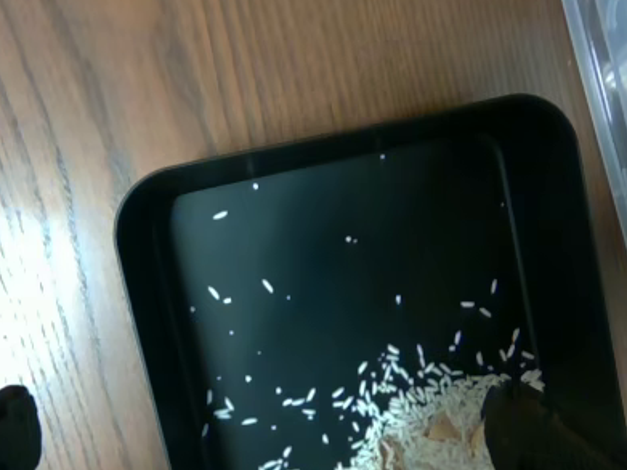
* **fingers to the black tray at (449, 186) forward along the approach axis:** 0.155 m
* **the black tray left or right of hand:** right
